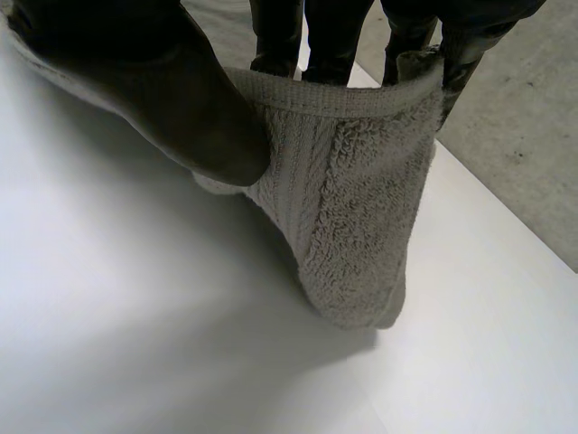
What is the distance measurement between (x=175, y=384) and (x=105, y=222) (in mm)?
112

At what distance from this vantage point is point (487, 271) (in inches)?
17.11

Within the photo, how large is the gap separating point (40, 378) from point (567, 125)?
0.73 meters

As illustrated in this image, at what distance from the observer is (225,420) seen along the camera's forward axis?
19.3 centimetres

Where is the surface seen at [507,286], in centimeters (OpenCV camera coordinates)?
(27.2, 8.9, 43.4)

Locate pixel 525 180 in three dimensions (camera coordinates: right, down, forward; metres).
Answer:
(0.416, -0.058, 0.613)

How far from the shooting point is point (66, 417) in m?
0.17

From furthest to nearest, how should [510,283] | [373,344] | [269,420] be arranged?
[510,283]
[373,344]
[269,420]

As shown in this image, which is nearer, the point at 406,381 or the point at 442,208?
the point at 406,381

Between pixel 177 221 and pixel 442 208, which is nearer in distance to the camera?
pixel 177 221

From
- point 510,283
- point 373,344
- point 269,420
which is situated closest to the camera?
point 269,420

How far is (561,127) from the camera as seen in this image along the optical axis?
569 mm

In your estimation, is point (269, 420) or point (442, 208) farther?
point (442, 208)

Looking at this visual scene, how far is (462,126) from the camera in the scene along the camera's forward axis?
68.0 centimetres

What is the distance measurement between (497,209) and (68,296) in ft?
2.08

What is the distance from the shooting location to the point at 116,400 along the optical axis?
17.7 cm

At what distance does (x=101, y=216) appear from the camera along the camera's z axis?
0.768 ft

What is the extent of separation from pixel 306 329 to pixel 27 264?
176 millimetres

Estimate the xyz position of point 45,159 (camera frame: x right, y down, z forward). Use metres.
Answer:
(-0.165, -0.037, 0.242)

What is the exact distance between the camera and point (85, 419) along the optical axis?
16.8cm

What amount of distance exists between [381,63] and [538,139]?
1.178ft

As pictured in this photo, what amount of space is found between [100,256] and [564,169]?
675 mm

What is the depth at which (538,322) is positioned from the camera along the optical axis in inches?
16.36
